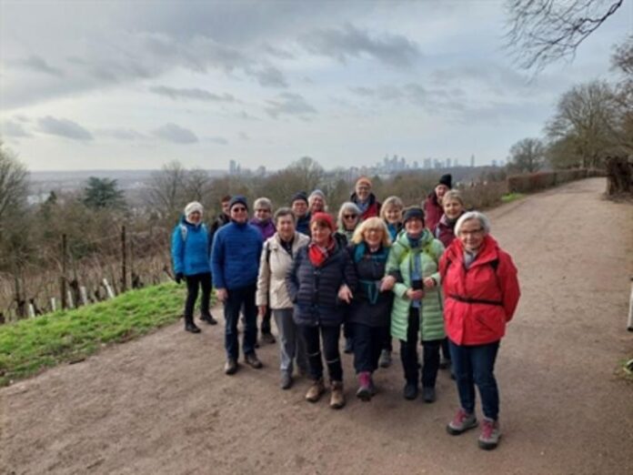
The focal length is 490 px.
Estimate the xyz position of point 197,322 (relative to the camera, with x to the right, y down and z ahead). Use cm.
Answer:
(-172, 123, 704)

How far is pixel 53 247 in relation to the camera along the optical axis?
13.2 m

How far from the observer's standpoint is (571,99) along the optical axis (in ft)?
148

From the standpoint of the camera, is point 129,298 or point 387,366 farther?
point 129,298

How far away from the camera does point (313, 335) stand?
4.42 m

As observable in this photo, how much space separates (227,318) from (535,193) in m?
26.7

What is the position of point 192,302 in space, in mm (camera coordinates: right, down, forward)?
(-1678, 879, 6559)

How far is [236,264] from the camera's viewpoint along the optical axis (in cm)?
513

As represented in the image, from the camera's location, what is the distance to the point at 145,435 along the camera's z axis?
159 inches

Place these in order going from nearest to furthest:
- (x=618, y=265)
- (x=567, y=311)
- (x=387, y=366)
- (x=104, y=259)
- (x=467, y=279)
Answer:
1. (x=467, y=279)
2. (x=387, y=366)
3. (x=567, y=311)
4. (x=618, y=265)
5. (x=104, y=259)

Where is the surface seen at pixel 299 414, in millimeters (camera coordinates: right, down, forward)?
(-147, 1549, 4250)

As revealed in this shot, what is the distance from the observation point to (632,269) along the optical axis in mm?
9555

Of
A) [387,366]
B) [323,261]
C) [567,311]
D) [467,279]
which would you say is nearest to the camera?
[467,279]

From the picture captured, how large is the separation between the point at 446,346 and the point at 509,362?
0.73 metres

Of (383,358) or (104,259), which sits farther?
(104,259)

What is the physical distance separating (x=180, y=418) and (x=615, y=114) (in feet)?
97.1

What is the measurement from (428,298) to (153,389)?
2.90m

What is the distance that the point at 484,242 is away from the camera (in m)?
3.60

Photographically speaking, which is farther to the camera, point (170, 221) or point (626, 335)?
point (170, 221)

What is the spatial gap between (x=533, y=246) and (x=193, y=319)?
9265mm

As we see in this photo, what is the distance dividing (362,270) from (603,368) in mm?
2847

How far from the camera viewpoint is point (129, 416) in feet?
14.3

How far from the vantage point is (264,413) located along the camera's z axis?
4289 mm
